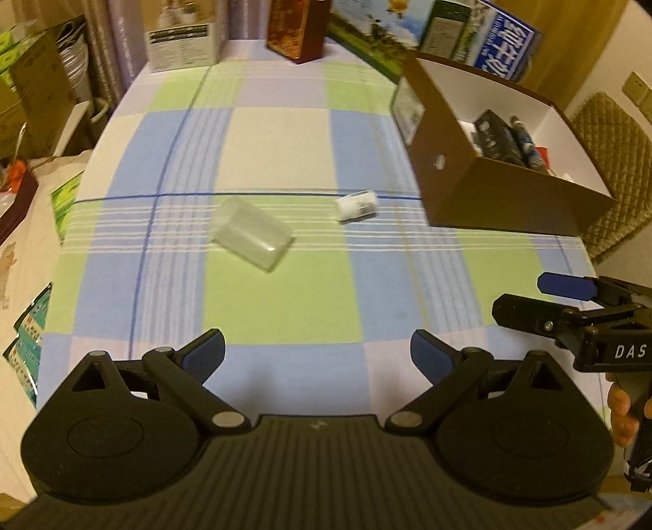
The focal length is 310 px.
Roughly where is the small white bottle relative to the camera, in centimeters? Use x right, y down, z forward for the axes and give x, y, z.
=> (4.1, -5.9, 32.6)
